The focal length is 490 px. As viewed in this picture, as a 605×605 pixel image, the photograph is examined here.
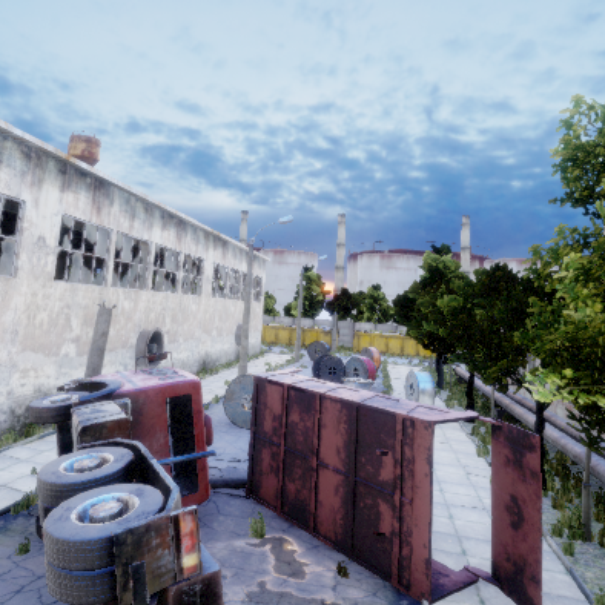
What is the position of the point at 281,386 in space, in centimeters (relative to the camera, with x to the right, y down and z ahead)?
(-61, 204, 1283)

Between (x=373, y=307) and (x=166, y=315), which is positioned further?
(x=373, y=307)

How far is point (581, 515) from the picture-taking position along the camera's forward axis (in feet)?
47.0

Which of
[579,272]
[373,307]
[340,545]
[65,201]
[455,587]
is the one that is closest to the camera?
[579,272]

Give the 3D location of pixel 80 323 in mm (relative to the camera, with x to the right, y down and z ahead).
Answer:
(-9147, 799, 19476)

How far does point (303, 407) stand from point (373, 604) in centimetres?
402

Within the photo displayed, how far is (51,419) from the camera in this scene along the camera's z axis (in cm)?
993

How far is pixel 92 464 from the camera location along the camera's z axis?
6.81 meters

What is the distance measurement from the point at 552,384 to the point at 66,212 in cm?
1655

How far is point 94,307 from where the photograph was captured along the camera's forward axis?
2036 centimetres

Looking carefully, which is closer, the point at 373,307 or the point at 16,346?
the point at 16,346

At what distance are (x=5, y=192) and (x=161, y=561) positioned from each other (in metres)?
13.8

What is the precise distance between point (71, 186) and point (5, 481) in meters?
10.6

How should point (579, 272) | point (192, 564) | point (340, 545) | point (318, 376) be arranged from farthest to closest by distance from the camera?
1. point (318, 376)
2. point (340, 545)
3. point (579, 272)
4. point (192, 564)

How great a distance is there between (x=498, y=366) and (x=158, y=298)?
58.1 feet

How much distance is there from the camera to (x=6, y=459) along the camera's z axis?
47.3 feet

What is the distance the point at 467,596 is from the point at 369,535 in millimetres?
1912

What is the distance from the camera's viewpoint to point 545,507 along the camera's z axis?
50.6 feet

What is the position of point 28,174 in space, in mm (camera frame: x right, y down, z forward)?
(-9409, -4378, 15456)

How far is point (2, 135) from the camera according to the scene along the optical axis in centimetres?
1411

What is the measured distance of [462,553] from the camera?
469 inches

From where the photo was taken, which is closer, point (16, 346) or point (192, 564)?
point (192, 564)

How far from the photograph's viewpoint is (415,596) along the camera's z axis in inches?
383
